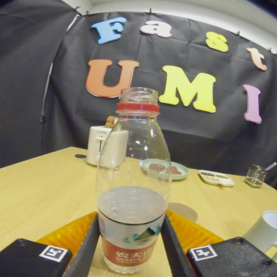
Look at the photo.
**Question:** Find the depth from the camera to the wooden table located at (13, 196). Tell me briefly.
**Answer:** Close to 24.4 cm.

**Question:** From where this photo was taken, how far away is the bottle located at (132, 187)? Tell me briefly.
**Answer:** Looks like 9.5 cm.

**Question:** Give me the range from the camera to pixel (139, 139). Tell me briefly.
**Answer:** Estimated at 10.0 cm.

